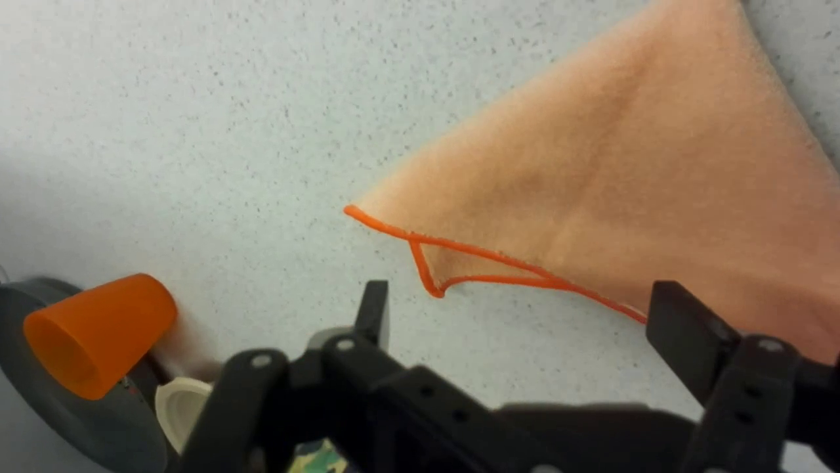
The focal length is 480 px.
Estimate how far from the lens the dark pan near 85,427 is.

53.3 centimeters

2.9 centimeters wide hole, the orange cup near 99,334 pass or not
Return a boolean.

False

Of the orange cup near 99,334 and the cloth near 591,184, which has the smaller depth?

The cloth

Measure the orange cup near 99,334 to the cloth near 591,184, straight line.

34.3 centimeters

